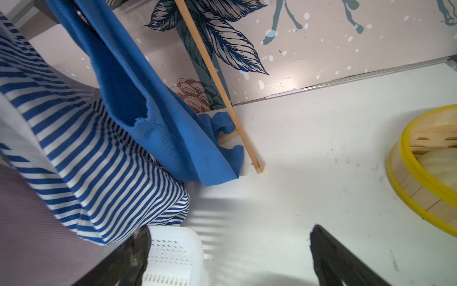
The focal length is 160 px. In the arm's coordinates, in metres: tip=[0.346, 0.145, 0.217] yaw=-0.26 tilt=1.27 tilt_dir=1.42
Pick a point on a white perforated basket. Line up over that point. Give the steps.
White perforated basket: pixel (175, 258)
Where the gripper would land: (275, 282)
Gap right in the picture ≈ -0.150 m
Gap up in the picture ≈ 0.027 m
Picture right, in the arm's axes = (cos(yaw), sin(yaw)) = (cos(-0.26), sin(-0.26)) = (0.966, -0.257)
Picture up, in the arm's axes = (-sin(yaw), cos(yaw)) = (0.257, 0.966)
Move = gap right × picture right + gap up × picture up = -0.150 × (0.966, -0.257) + 0.027 × (0.257, 0.966) = (-0.138, 0.065) m
Goal = tip + move = (0.346, 0.145) + (-0.138, 0.065) = (0.208, 0.210) m
Distance to move = √((-0.138)² + 0.065²) = 0.153 m
Lined up before the move (within 0.02 m)? 0.153 ≥ 0.02, so no
